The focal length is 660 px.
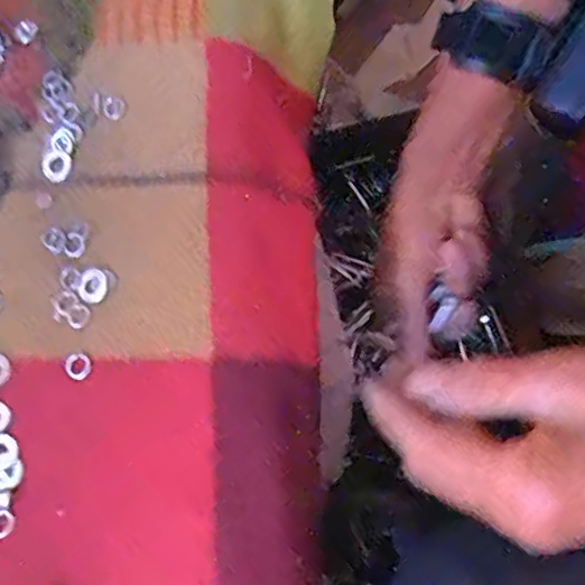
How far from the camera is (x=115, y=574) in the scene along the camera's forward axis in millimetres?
289

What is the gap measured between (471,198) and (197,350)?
0.19 metres

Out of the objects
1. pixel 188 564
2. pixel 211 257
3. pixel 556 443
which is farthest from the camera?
pixel 211 257

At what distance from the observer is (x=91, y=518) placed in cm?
29.8

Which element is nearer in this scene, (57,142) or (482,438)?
(482,438)

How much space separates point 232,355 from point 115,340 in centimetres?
5.7

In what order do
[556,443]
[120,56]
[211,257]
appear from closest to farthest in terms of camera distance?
[556,443] < [211,257] < [120,56]

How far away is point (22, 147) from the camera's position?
0.35m

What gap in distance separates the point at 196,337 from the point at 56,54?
7.18 inches

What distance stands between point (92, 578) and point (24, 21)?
0.29 m

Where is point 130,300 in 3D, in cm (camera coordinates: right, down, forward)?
(-7.9, 0.4, 32.0)

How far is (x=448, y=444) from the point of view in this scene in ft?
0.77

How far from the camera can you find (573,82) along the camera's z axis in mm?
369

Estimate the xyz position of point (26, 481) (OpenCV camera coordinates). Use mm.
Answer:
(-124, 88, 307)

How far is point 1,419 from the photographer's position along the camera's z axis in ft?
1.03

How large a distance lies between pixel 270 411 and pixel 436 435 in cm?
9.2

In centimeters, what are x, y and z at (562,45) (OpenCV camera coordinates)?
(14.8, -13.6, 36.4)

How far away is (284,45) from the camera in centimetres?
37.9

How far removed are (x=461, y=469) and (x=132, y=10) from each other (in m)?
0.30

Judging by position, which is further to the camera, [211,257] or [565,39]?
[565,39]

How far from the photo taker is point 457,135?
0.39 metres

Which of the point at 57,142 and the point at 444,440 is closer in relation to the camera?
the point at 444,440

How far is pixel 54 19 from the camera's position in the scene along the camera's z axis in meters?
0.37
